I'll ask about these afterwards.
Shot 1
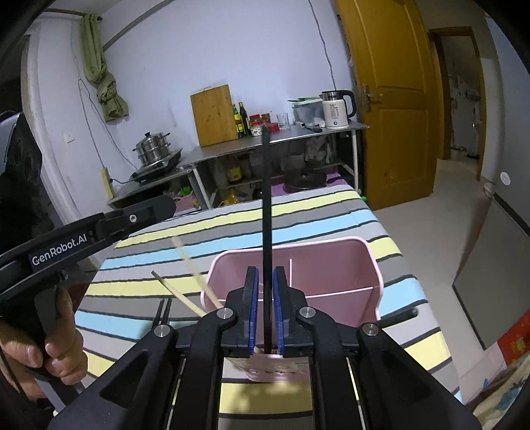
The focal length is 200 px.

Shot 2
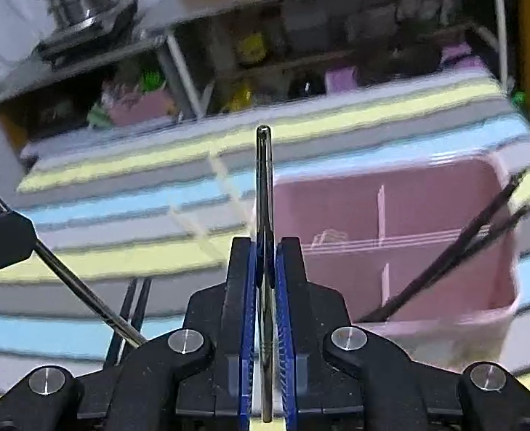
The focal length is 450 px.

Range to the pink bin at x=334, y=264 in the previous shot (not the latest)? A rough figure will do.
0.19 metres.
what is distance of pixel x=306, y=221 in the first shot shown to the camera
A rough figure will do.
That's 0.45 metres.
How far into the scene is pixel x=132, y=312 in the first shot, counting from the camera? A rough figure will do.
It's about 0.33 metres away.
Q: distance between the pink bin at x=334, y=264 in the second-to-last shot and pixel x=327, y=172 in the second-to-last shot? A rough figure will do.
~1.37 metres
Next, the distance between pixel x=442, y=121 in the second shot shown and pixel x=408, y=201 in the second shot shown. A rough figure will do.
Somewhere around 0.29 metres.
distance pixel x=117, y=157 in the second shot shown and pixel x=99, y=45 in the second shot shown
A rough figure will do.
roughly 0.79 metres
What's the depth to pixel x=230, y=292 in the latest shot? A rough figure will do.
0.10 metres from the camera.
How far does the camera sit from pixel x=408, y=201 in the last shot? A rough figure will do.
That's 0.28 metres.
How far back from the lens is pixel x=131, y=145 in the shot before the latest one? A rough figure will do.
1.45 metres.
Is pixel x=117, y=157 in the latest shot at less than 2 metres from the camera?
Yes
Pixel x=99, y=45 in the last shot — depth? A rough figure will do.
The depth is 1.27 metres.
